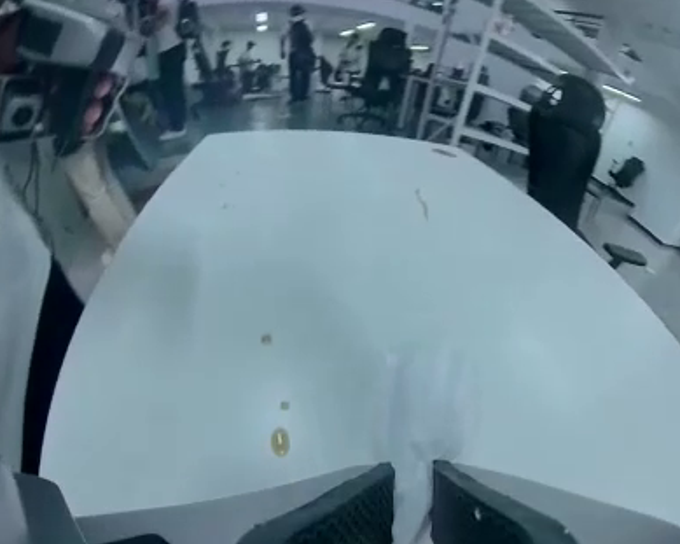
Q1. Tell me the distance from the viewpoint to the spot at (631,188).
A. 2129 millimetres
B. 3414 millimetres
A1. B. 3414 millimetres

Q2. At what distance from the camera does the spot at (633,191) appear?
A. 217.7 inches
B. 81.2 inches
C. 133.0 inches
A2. C. 133.0 inches

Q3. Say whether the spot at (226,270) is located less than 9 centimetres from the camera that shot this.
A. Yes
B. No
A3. B. No

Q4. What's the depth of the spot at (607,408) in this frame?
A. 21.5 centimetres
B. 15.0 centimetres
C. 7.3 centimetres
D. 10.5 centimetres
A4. D. 10.5 centimetres

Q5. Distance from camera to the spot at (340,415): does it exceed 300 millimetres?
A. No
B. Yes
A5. A. No

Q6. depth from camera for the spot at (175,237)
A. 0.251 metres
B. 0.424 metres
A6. A. 0.251 metres

